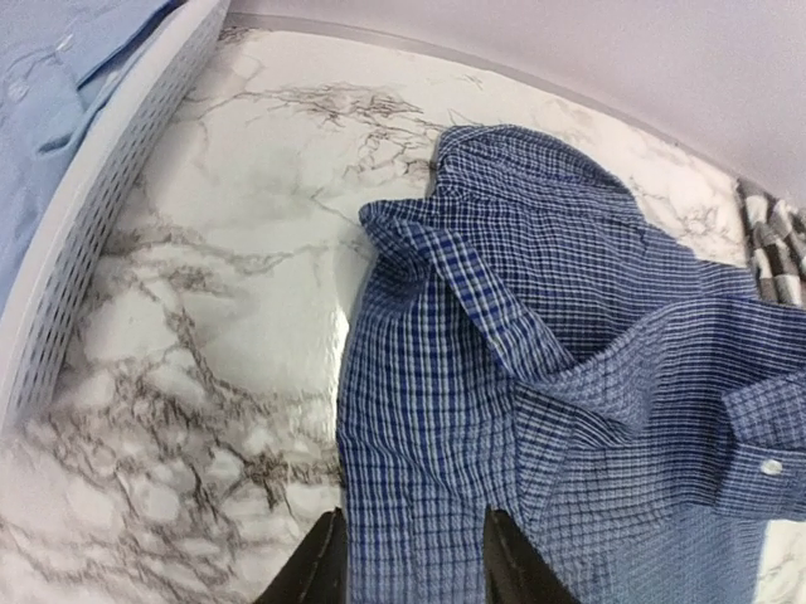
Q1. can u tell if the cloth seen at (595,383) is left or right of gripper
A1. right

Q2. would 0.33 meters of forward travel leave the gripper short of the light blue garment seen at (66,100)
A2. no

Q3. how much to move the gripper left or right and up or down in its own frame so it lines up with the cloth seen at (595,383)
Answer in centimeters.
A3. right 8.8 centimeters, down 2.4 centimeters

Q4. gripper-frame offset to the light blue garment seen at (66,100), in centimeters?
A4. left 19.2 centimeters, up 12.6 centimeters, forward 13.2 centimeters

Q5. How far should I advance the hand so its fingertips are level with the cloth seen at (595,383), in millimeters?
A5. 97 millimeters

